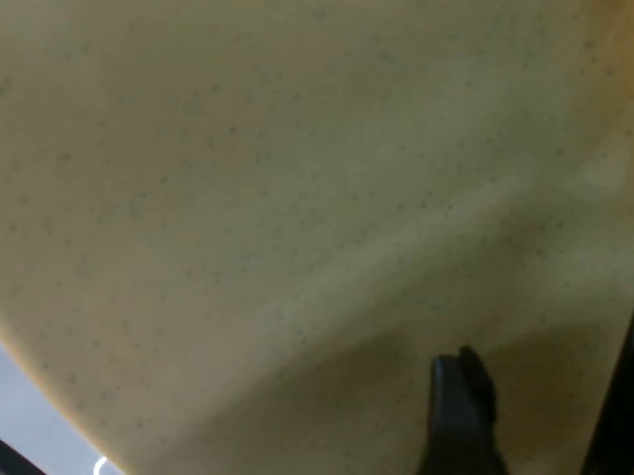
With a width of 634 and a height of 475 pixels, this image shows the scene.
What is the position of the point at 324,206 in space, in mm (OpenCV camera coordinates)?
(2, -7, 124)

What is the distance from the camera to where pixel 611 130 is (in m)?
0.126

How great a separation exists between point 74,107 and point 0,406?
188 millimetres

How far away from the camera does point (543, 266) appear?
0.137 m

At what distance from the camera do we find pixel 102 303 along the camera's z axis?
109 mm

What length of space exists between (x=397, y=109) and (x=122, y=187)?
5.4 cm

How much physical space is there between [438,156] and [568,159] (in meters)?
0.030

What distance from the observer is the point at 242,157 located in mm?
113

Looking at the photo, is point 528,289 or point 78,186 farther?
point 528,289

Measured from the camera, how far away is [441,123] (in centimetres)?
12.2

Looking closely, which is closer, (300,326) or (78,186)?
(78,186)

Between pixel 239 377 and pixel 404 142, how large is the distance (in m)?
0.060

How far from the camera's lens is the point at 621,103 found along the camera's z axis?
122mm

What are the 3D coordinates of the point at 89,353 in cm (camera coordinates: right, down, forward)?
(-4.1, 2.1, 11.0)

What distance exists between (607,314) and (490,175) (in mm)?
47

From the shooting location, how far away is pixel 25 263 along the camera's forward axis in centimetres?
10.0

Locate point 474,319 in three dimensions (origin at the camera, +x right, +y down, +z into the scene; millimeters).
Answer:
(37, 19, 137)

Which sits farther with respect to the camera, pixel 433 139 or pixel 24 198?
pixel 433 139

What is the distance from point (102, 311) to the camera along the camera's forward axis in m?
0.110

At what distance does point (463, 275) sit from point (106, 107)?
0.268 feet

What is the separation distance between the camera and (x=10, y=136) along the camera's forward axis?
0.092m
